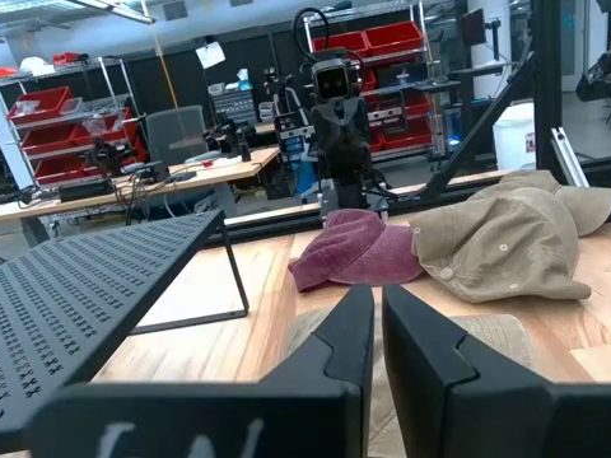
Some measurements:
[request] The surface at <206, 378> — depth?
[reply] 0.42 m
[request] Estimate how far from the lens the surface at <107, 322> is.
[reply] 0.26 m
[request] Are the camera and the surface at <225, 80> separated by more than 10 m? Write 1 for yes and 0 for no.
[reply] 0
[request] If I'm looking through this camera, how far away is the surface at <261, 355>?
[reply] 0.43 m
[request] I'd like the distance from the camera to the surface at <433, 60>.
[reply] 4.37 m
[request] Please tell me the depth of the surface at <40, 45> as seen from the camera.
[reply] 4.83 m
